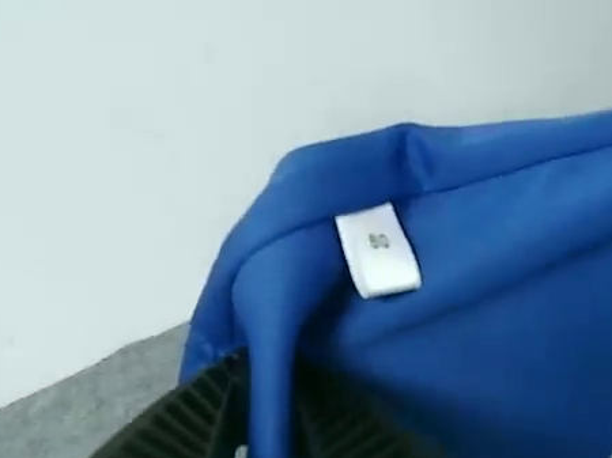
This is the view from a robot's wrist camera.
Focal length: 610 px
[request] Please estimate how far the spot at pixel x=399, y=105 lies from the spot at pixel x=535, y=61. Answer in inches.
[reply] ~4.2 inches
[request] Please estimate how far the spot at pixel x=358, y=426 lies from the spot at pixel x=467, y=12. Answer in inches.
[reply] ~15.0 inches
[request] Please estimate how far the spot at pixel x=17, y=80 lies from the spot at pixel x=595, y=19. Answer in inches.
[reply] ~15.4 inches
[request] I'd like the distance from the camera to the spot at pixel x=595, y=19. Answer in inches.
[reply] It's about 17.8 inches away.
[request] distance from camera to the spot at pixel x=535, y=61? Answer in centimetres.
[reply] It's 45.6 centimetres away.
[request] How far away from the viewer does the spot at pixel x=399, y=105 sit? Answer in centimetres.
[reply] Approximately 44.5 centimetres.
